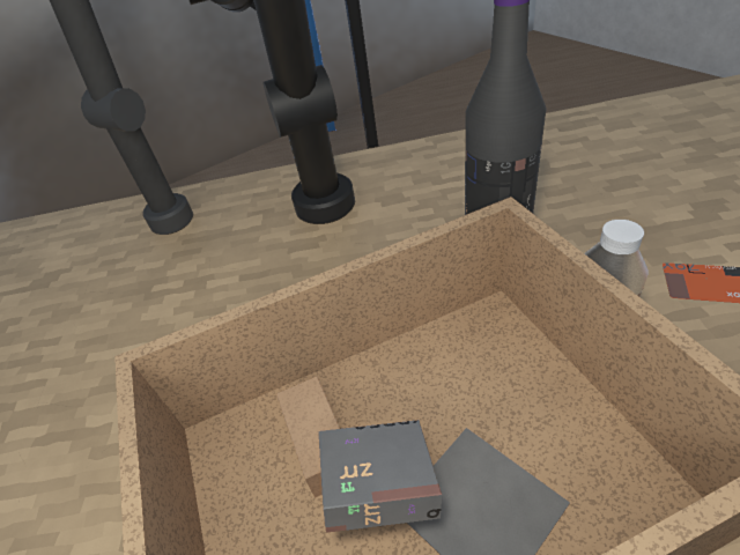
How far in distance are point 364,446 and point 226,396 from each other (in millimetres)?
176

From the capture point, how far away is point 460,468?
41.8 centimetres

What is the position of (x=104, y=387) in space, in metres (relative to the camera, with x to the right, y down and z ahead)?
(-0.304, 0.126, 0.536)

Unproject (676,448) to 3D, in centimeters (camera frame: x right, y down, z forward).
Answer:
(23.8, 13.3, 38.8)

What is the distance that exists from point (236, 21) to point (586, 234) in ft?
7.623

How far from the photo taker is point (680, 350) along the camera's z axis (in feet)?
1.133

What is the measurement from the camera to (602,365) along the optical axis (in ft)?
1.429

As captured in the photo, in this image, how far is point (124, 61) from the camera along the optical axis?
2189mm

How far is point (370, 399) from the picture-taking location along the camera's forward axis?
480 millimetres

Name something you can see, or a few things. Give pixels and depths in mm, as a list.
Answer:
- box [305,423]: 425 mm
- card [713,283]: 532 mm
- tile [488,503]: 395 mm

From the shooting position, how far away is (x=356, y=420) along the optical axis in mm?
465

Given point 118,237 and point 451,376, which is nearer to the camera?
point 451,376

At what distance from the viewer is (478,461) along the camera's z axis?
1.379ft

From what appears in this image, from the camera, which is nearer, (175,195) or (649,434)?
(649,434)

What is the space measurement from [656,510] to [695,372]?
0.120 metres

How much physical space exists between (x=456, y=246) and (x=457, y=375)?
12.8 centimetres

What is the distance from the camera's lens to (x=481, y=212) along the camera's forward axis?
1.576 feet
